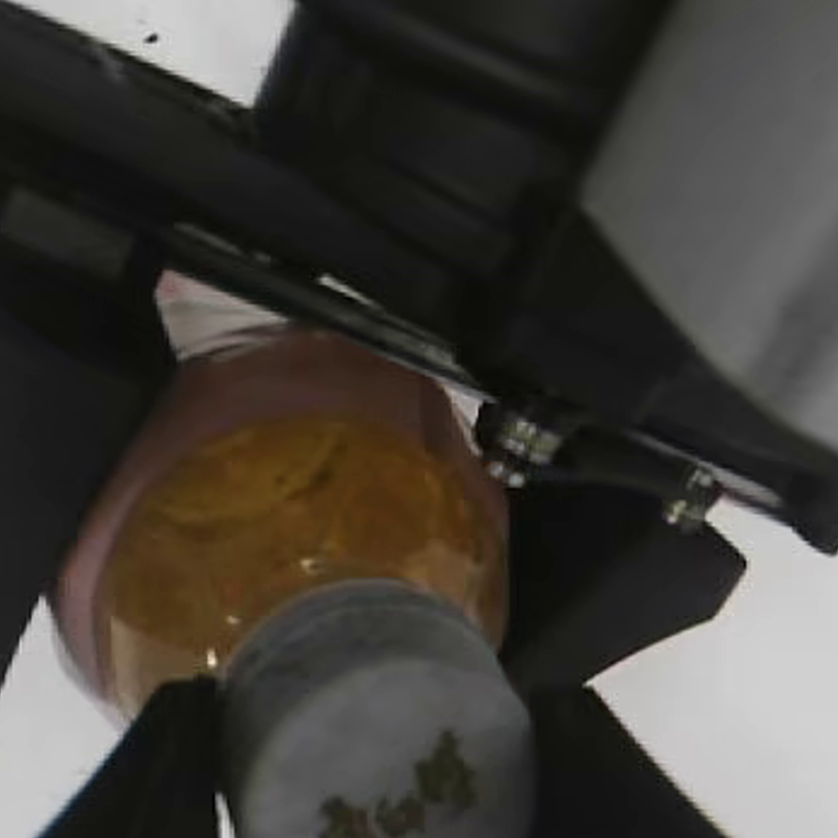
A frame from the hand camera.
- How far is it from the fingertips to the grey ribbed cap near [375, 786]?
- 2.0 cm
